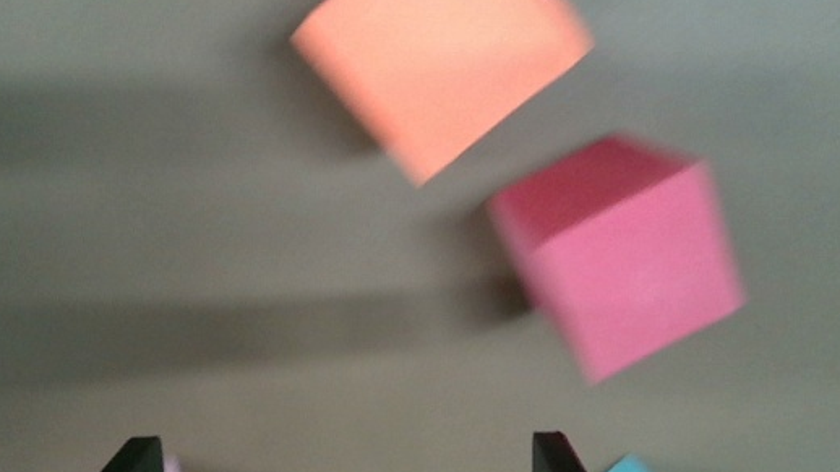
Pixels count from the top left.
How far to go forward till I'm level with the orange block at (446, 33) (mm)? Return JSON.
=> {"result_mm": 30}
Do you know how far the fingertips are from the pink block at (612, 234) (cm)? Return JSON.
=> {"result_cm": 10.9}
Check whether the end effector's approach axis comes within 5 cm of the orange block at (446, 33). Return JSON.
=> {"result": false}
